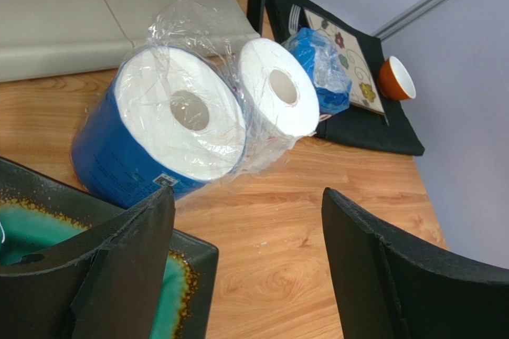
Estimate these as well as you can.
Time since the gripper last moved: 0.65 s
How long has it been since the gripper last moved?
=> 0.65 s
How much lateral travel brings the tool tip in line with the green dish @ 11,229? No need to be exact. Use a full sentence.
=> Centering the tool tip on the green dish @ 11,229 calls for a sideways translation of 16 cm left.
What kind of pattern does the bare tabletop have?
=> Wood grain
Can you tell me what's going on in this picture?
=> Two dark gripper fingers reach over a wooden surface holding white rolls in clear plastic wrap, a green dish with a dark rim, and a black mat with several items on it.
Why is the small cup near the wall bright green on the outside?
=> It isn't green; its outside is orange.
